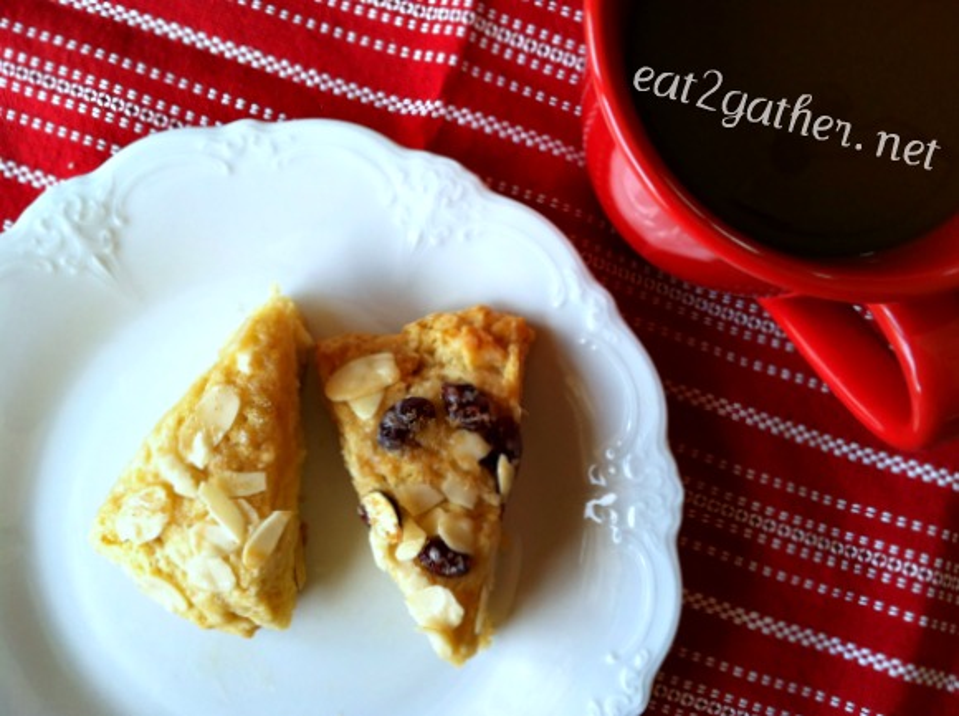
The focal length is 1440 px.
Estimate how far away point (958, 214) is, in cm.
31.5
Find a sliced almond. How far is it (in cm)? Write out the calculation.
Location: (362, 377)
Edge pixels: (326, 392), (396, 362)
Apparent size = √((396 - 326)² + (392 - 362)²) = 76 px
True size ≈ 1.9 cm
Distance from the camera = focal length · true size / apparent size = 1440 · 1.9 / 76 = 36.0 cm
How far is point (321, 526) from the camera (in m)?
0.376
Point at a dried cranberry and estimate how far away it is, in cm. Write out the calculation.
Location: (404, 422)
Edge pixels: (381, 443), (429, 400)
Apparent size = √((429 - 381)² + (443 - 400)²) = 64 px
True size ≈ 1.6 cm
Distance from the camera = focal length · true size / apparent size = 1440 · 1.6 / 64 = 36.0 cm
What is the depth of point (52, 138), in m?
0.381
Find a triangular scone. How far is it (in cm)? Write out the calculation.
Location: (434, 458)
Edge pixels: (424, 319), (450, 660)
Apparent size = √((450 - 424)² + (660 - 319)²) = 342 px
True size ≈ 8.5 cm
Distance from the camera = focal length · true size / apparent size = 1440 · 8.5 / 342 = 35.8 cm
